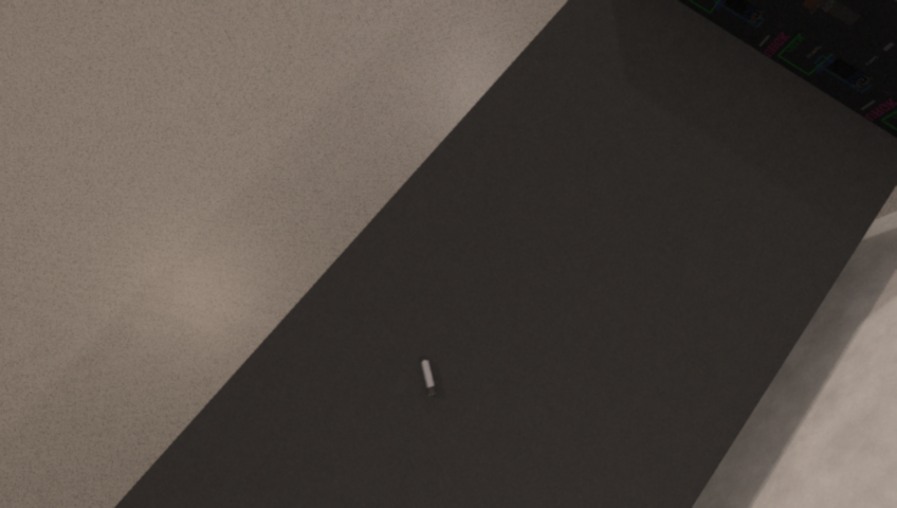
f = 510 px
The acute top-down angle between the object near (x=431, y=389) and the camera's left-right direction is 76°.
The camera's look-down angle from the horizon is 75°.
